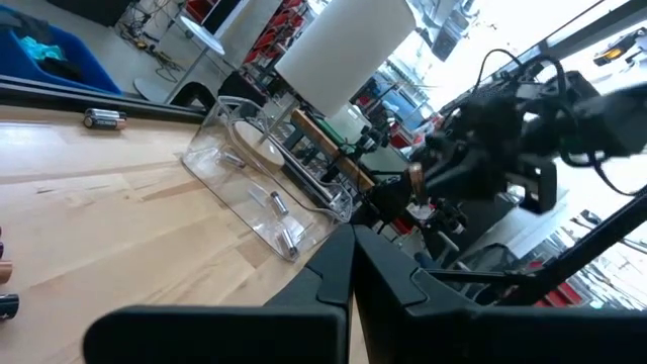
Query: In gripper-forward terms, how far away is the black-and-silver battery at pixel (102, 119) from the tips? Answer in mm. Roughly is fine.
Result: Looking down the gripper's axis, the fingertips are behind the black-and-silver battery at pixel (102, 119) by 288 millimeters.
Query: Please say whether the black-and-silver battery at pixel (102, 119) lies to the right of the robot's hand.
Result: Nope.
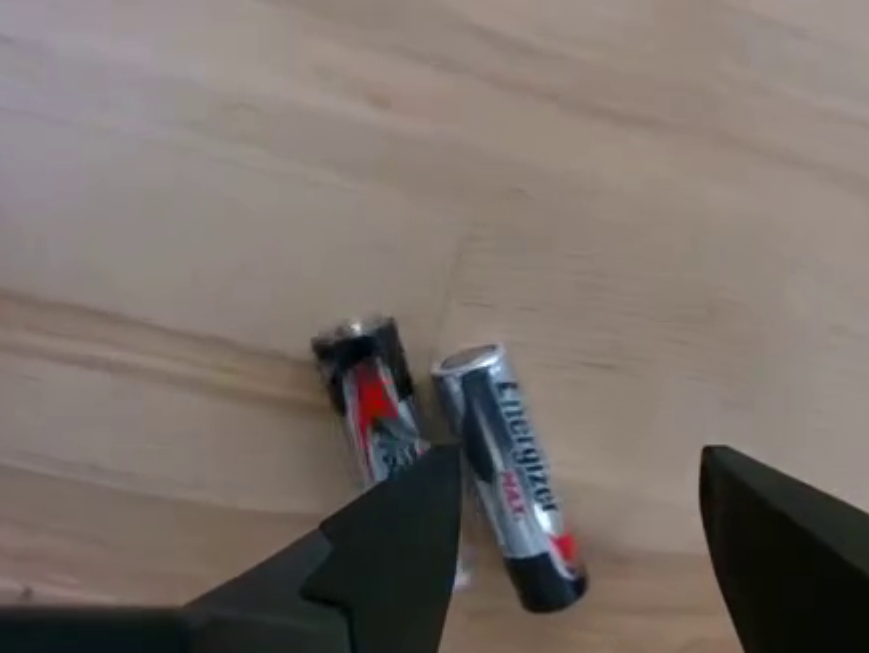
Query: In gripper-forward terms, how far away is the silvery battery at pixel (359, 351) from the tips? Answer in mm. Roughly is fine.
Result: Looking down the gripper's axis, the fingertips are behind the silvery battery at pixel (359, 351) by 6 millimeters.
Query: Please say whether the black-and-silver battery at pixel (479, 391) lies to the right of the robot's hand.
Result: Nope.
